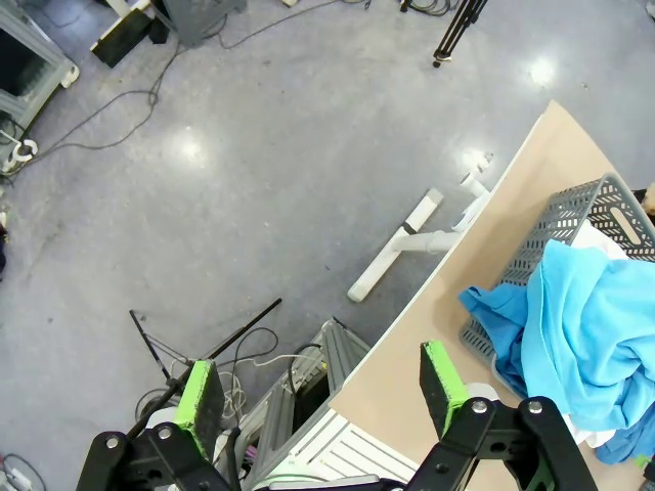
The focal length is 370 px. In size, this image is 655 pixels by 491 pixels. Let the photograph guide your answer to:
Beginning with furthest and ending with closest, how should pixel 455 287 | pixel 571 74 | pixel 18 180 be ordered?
pixel 571 74 > pixel 18 180 > pixel 455 287

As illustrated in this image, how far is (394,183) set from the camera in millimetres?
1363

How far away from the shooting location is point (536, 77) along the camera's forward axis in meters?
1.41

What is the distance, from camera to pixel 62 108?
1.28 meters

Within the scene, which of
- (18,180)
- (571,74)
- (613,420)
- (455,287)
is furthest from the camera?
(571,74)

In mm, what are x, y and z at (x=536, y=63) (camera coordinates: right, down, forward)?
(990, -870, 1406)

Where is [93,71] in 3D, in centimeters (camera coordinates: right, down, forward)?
(-104.9, -79.0, 128.7)

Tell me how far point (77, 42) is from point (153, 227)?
3.448 feet

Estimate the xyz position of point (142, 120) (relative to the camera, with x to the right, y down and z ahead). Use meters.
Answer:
(-0.747, -0.514, 1.305)

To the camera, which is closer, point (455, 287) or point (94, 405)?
point (455, 287)

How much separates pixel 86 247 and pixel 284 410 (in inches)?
40.68

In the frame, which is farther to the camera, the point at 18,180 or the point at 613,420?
the point at 18,180

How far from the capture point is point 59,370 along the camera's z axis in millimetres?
1300

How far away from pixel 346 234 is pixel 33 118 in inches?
57.86

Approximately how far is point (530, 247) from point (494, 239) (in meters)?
0.06

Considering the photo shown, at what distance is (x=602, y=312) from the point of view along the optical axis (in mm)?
311

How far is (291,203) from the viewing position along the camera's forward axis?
134.2 centimetres

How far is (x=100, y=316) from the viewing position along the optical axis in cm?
130.8

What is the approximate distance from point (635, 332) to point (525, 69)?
1.56 m

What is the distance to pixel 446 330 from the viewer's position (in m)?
0.49

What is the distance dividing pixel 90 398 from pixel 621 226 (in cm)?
187.4

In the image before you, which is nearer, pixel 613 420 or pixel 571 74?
pixel 613 420

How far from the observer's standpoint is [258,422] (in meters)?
1.17
